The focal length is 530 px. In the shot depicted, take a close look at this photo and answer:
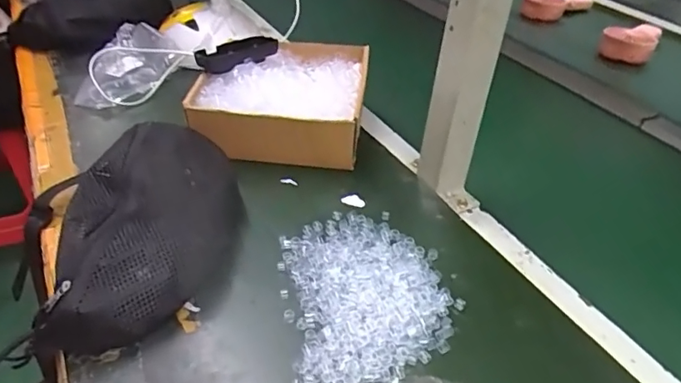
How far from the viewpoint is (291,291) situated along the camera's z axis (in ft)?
1.578

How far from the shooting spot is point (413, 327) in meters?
0.450

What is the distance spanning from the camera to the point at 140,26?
825mm

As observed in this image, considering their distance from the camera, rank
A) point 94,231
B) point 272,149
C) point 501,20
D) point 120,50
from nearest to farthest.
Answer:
point 94,231, point 501,20, point 272,149, point 120,50

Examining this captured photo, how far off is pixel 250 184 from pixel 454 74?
24.7 cm

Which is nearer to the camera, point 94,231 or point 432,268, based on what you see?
point 94,231

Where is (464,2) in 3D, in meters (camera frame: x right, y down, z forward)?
(0.116, -0.177, 0.498)

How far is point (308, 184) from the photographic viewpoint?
1.974 ft

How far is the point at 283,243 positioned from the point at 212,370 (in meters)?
0.142

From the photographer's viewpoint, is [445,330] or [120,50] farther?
[120,50]

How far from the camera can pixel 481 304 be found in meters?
0.488

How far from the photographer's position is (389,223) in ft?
1.834

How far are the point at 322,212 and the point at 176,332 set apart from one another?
190 millimetres

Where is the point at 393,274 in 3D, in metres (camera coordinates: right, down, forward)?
(0.047, 0.074, 0.486)

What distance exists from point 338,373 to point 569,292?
23.9 centimetres

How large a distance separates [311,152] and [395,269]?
0.603 ft

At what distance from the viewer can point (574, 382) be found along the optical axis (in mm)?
435

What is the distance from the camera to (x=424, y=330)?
1.482 feet

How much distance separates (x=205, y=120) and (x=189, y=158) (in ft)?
0.216

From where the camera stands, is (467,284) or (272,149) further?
(272,149)

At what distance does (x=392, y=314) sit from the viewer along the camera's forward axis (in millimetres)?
451

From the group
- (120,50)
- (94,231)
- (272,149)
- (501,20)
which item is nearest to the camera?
(94,231)

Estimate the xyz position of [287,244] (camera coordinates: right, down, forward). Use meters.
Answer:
(-0.052, 0.051, 0.521)
